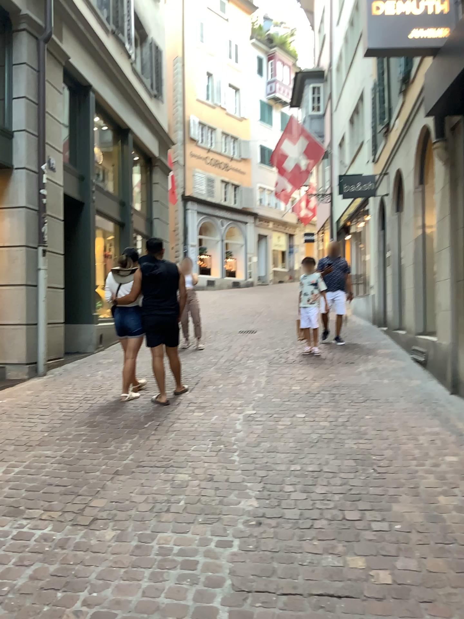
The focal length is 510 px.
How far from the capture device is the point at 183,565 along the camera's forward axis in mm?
2264

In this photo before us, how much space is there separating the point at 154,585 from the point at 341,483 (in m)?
1.34

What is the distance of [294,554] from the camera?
2.34 meters

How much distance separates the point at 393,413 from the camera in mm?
4410

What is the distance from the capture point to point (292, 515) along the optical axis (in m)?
2.69

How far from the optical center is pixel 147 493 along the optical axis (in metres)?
2.98

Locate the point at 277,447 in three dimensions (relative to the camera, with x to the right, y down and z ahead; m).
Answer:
(0.34, 1.04, 3.69)

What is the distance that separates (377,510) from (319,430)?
52.2 inches

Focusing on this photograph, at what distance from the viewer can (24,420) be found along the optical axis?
440cm

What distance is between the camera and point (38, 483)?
3.15m

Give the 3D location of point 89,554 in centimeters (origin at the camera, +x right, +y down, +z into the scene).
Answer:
(-65, 116, 237)

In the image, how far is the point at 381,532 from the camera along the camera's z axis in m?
2.50

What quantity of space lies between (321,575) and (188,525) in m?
0.74

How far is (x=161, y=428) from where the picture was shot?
4.21m

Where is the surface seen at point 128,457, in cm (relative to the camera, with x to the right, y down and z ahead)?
(-71, 107, 356)
